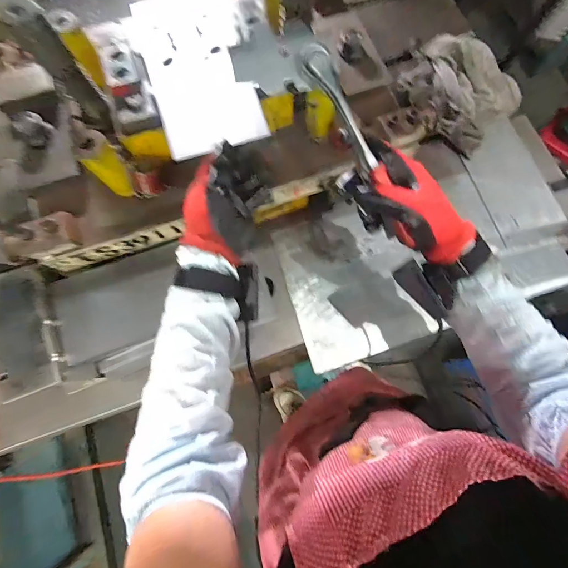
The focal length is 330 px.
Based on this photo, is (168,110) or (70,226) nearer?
(168,110)

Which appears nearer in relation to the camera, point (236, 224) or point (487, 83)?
point (236, 224)

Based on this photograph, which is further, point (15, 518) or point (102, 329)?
point (15, 518)

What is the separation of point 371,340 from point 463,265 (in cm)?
25.4

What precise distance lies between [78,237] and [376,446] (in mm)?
463

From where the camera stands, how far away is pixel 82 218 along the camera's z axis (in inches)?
18.29

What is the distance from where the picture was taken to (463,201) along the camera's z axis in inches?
23.69

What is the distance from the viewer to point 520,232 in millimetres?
587

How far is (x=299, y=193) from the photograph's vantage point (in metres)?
0.508

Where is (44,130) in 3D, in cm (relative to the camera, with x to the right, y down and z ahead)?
(-34.0, -22.0, 47.6)

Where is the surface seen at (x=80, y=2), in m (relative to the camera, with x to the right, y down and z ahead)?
(-0.612, -0.853, 0.981)

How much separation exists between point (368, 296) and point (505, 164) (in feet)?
1.281

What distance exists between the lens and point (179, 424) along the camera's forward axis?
29.7cm

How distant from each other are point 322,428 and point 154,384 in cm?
27.4

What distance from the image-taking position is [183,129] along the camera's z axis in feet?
1.346

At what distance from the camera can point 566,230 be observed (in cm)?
59.0

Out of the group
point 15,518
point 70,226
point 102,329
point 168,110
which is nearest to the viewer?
point 168,110

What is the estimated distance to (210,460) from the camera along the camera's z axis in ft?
0.978

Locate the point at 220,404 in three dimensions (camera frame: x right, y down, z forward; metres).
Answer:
(-0.059, 0.113, 0.322)

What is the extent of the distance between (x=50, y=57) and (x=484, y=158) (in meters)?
0.699

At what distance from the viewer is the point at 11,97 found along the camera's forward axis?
0.490m

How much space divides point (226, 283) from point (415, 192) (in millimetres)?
217

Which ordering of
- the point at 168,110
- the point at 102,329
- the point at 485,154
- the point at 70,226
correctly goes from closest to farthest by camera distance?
the point at 168,110
the point at 70,226
the point at 102,329
the point at 485,154
